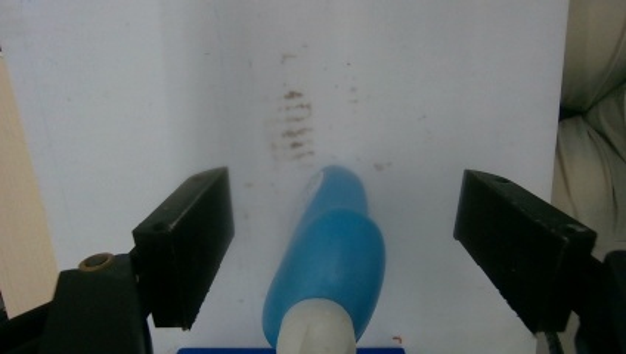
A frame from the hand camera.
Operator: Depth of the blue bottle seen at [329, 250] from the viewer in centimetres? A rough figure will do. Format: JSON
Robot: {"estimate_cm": 15}
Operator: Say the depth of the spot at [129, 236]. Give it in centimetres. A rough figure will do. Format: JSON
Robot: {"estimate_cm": 33}
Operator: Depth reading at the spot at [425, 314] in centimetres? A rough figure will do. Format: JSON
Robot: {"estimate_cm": 33}
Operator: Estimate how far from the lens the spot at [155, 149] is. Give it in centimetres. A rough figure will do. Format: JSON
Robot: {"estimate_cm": 31}
